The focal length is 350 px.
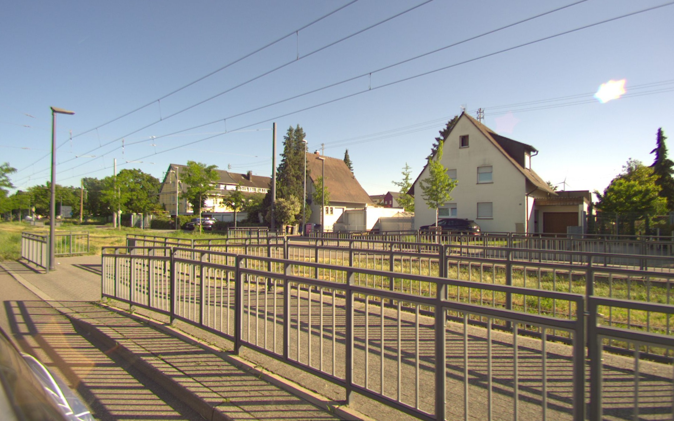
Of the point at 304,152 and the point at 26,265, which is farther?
the point at 304,152

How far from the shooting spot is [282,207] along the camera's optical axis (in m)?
34.1

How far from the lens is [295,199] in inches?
1410

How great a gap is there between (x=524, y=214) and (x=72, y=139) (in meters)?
31.2

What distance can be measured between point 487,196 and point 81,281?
25.5m

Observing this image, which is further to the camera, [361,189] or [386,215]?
[361,189]

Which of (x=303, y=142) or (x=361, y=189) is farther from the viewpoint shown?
(x=361, y=189)

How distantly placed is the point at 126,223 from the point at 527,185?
6547 cm

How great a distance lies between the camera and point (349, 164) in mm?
64487

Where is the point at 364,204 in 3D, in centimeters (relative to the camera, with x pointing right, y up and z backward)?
(406, 54, -4291)

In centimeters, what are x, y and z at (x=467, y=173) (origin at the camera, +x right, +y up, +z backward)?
(1067, 271, -2753)

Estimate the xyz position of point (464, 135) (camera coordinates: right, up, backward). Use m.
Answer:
(10.54, 5.66, -27.77)

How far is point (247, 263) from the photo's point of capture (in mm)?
11589

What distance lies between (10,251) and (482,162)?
2799 cm

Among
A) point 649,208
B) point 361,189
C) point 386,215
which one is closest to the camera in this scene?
point 649,208

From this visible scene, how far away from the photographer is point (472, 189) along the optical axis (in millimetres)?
27271

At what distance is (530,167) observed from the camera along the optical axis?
29.0 m

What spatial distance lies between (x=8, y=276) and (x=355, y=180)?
39.0 meters

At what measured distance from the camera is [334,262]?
1173 centimetres

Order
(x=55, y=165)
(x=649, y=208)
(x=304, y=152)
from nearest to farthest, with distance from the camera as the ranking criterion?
(x=55, y=165) → (x=649, y=208) → (x=304, y=152)

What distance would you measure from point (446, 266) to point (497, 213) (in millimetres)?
17742

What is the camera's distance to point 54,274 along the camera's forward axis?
9.46 m

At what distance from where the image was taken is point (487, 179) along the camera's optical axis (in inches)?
1053
